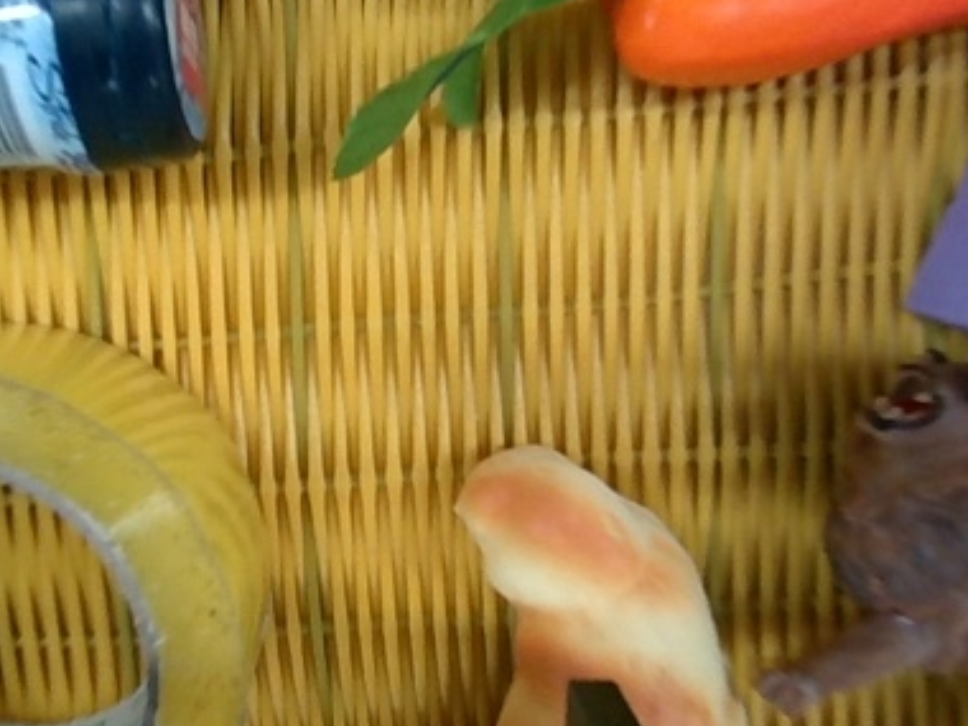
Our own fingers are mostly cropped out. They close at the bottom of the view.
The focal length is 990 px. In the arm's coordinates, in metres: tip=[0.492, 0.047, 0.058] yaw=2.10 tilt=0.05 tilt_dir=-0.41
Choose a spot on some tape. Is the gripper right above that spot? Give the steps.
Tape: at (179, 571)
Where the gripper would land: (307, 579)
Error right in the picture ~ -0.018 m
Error up in the picture ~ 0.021 m
Picture right, in the arm's axes = (cos(yaw), sin(yaw)) = (cos(2.10), sin(2.10)) = (-0.505, 0.863)
Picture up, in the arm's axes = (-sin(yaw), cos(yaw)) = (-0.863, -0.505)
Move = error right * picture right + error up * picture up = -0.018 * (-0.505, 0.863) + 0.021 * (-0.863, -0.505) = (-0.009, -0.026) m
Goal = tip + move = (0.492, 0.047) + (-0.009, -0.026) = (0.483, 0.021) m
Length of the move = sqrt((-0.009)**2 + (-0.026)**2) = 0.028 m
Lined up (within 0.02 m)? 0.028 >= 0.02, so no
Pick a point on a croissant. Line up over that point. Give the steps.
Croissant: at (612, 607)
Where the gripper would land: (307, 579)
Error right in the picture ~ 0.061 m
Error up in the picture ~ 0.005 m, after correcting for the viewing angle (in raw pixels, the point is below the landing spot)
Picture right, in the arm's axes = (cos(yaw), sin(yaw)) = (cos(2.10), sin(2.10)) = (-0.505, 0.863)
Picture up, in the arm's axes = (-sin(yaw), cos(yaw)) = (-0.863, -0.505)
Move = error right * picture right + error up * picture up = 0.061 * (-0.505, 0.863) + 0.005 * (-0.863, -0.505) = (-0.035, 0.050) m
Goal = tip + move = (0.492, 0.047) + (-0.035, 0.050) = (0.457, 0.097) m
Length of the move = sqrt((-0.035)**2 + 0.050**2) = 0.061 m
Lined up already (within 0.02 m)? 0.061 >= 0.02, so no
